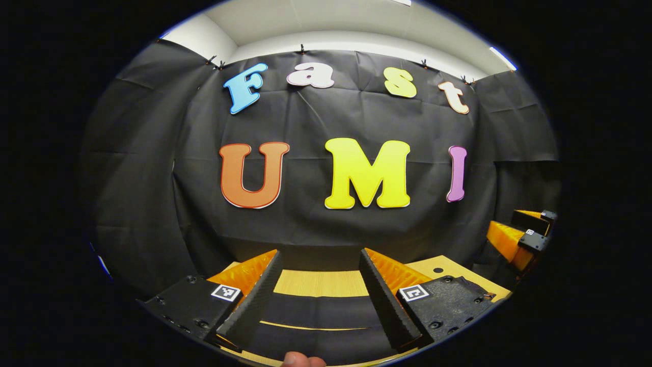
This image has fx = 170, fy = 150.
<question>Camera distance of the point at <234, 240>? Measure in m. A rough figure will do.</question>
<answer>Looks like 0.55 m.</answer>
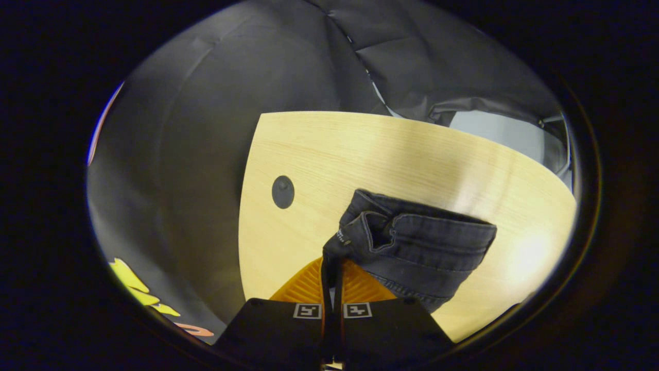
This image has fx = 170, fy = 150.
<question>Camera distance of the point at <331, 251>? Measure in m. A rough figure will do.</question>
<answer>Looks like 0.14 m.</answer>
